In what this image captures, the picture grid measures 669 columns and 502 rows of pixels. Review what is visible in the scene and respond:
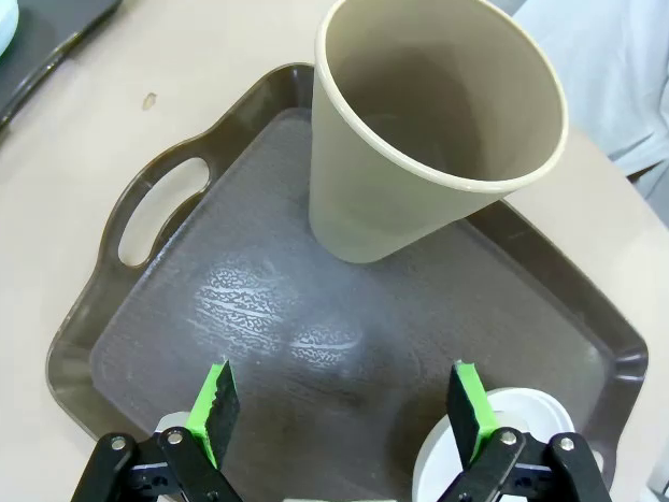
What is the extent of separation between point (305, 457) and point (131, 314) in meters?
0.15

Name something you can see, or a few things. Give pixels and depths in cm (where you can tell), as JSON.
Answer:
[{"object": "white bowl", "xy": [538, 413], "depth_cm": 20.3}, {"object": "brown cup", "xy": [433, 137]}]

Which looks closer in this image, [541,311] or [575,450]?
[575,450]

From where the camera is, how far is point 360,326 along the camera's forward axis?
24.1 cm

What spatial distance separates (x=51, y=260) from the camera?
250 mm

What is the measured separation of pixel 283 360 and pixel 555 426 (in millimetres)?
178

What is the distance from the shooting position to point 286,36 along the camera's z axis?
0.948 ft

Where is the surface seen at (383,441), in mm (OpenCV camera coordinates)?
(32, 120, 226)

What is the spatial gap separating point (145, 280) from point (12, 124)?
9.29 inches

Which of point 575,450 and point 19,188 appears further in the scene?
point 19,188

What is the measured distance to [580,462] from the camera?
0.08 metres

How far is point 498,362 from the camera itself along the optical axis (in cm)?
23.8

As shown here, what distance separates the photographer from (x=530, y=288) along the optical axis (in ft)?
0.82

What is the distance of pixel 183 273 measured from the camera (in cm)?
24.4

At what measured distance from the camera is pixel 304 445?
22.4 cm

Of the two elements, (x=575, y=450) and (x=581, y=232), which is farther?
(x=581, y=232)

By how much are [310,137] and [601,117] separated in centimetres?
26.2

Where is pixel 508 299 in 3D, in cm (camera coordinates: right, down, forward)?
(11.8, 3.2, 24.7)
